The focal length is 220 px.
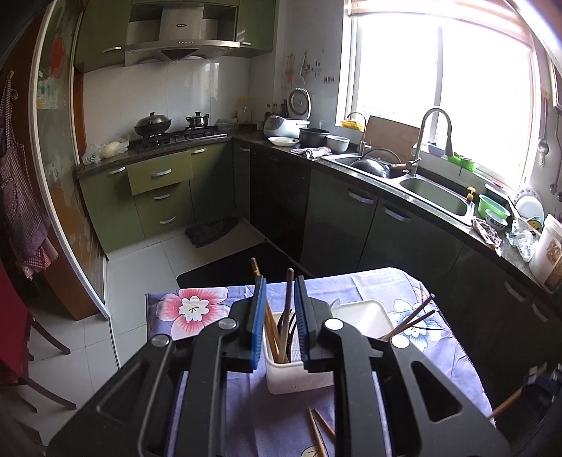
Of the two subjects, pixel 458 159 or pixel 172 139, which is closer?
pixel 458 159

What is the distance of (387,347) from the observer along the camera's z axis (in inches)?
2.59

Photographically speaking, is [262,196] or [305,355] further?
[262,196]

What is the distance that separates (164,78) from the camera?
1402mm

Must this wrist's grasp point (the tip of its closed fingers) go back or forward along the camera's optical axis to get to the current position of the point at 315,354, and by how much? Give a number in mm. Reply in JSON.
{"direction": "back", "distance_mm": 62}

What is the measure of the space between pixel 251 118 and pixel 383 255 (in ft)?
6.340

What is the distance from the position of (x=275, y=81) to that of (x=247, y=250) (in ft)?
5.075

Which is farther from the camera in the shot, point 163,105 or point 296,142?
point 163,105

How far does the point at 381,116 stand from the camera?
1.278 m

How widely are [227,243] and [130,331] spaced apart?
3.363 ft

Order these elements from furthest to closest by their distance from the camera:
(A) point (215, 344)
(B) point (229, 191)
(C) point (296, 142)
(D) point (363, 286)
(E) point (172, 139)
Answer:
(B) point (229, 191), (E) point (172, 139), (C) point (296, 142), (D) point (363, 286), (A) point (215, 344)

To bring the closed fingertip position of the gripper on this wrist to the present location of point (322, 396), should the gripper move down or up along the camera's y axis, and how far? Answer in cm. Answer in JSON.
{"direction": "down", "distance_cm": 22.1}

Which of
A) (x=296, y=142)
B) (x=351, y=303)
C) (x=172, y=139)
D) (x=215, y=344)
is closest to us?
(x=215, y=344)

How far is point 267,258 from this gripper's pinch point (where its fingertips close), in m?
1.479

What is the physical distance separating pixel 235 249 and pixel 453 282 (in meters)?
1.457

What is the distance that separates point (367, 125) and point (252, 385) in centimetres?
150.1

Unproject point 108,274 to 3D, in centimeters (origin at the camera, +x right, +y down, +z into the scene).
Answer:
(-132.7, 34.6, 127.7)

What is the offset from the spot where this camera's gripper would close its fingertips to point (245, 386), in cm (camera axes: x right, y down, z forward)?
(-5.2, 20.6, 13.8)

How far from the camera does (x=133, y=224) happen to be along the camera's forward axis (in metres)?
1.423

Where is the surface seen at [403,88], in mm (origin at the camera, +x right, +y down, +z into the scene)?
(844, -963, 1048)

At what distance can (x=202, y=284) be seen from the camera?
4.409 feet

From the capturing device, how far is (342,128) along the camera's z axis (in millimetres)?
1427

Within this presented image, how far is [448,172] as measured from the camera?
3.060 ft

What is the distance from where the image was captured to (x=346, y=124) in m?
1.389

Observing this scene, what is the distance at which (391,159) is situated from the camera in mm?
1109

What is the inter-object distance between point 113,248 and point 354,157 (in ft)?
6.247

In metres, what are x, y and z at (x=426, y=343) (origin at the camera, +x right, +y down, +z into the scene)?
(0.299, 0.230, 0.317)
